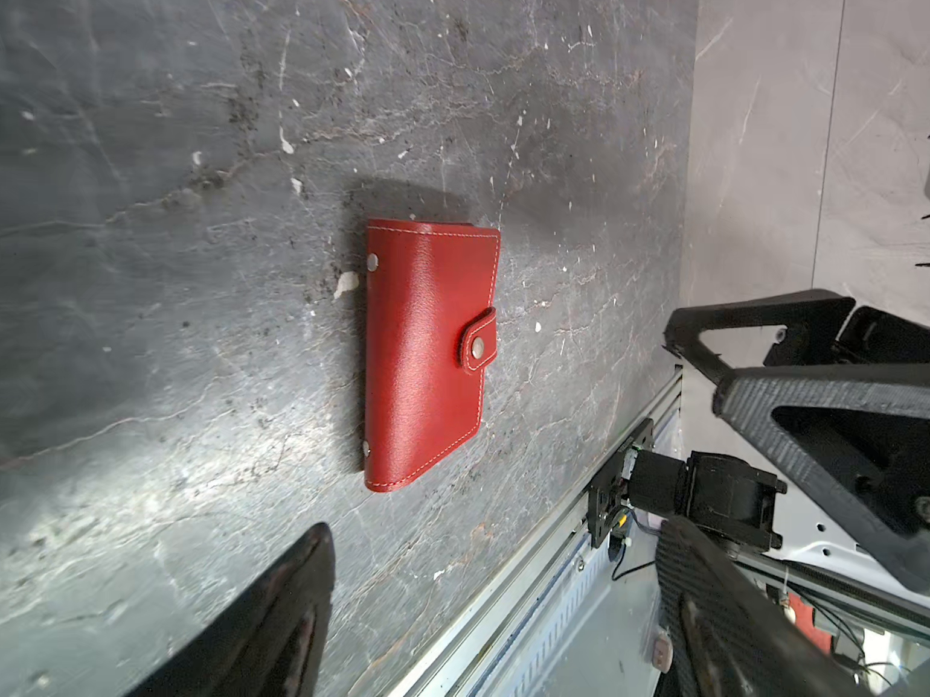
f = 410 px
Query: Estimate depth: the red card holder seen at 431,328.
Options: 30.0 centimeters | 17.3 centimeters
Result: 17.3 centimeters
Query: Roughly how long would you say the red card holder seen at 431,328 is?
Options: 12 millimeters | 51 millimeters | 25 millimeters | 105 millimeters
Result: 105 millimeters
